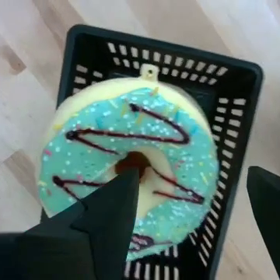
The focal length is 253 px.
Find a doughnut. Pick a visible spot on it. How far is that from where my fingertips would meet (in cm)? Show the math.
Where the fingertips would meet: pixel (200, 180), depth ≈ 10.9 cm
Doughnut: pixel (122, 156), depth ≈ 10.6 cm
Ahead = object depth − fingertip depth = 10.6 − 10.9 = -0.3 cm
Right of the fingertips ≈ -3.3 cm
Down from the fingertips ≈ -1.1 cm
Distance = √(ahead² + right² + down²) = √((-0.3)² + (-3.3)² + (-1.1)²) = 3.5 cm
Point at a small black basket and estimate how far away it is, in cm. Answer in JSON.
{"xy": [161, 43], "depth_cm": 14.2}
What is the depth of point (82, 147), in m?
0.102
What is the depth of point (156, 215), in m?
0.114
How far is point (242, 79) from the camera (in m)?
0.158
